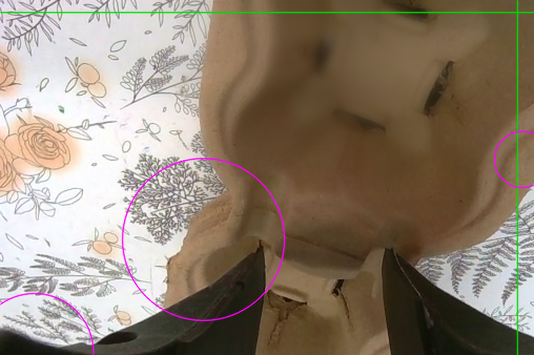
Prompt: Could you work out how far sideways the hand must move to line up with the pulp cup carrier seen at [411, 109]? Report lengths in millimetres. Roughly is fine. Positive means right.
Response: 34

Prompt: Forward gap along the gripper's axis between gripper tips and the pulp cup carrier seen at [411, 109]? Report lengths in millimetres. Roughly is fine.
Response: 50

